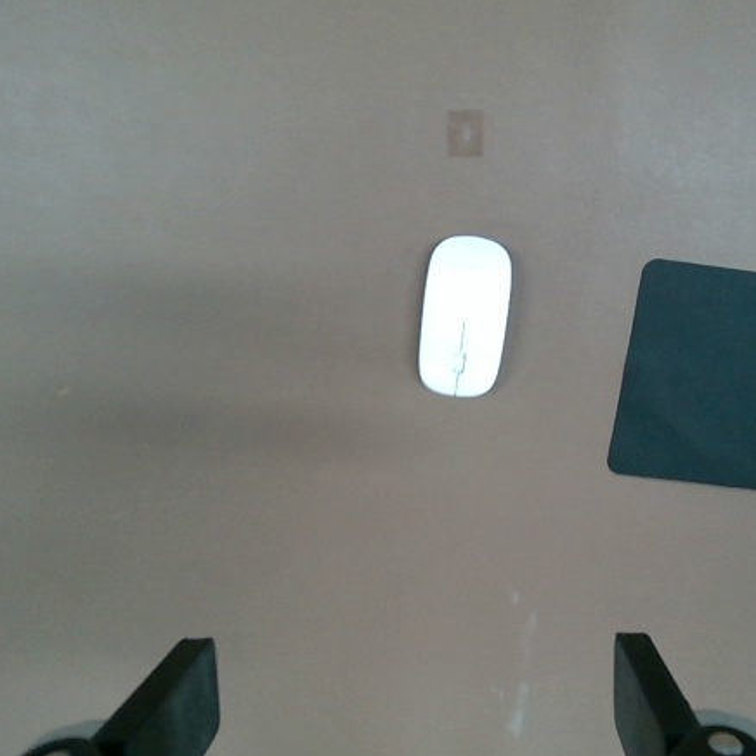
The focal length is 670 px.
aim check on the mouse, tolerance 4 centimetres
True or false?
=> false
Would the mouse remain out ahead of the end effector after it moves 16 centimetres forward? True or false?
=> true
